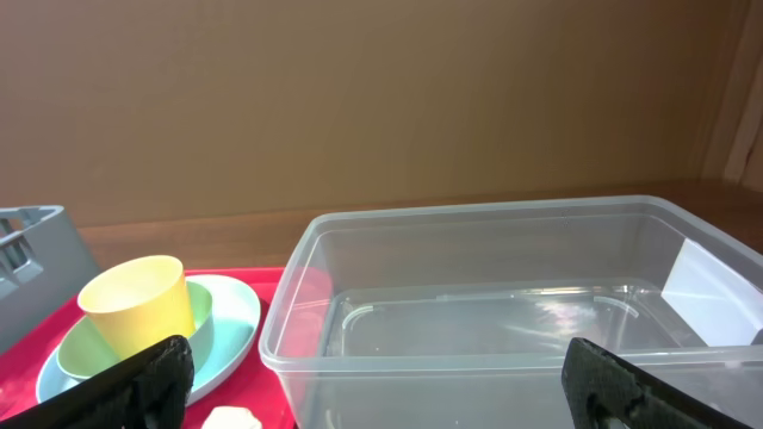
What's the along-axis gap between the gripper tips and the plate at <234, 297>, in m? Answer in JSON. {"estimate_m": 0.253}
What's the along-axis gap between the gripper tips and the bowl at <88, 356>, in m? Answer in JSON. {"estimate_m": 0.156}
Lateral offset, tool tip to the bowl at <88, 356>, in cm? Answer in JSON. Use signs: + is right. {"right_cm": -23.1}
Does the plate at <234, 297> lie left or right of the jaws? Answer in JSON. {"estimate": "left"}
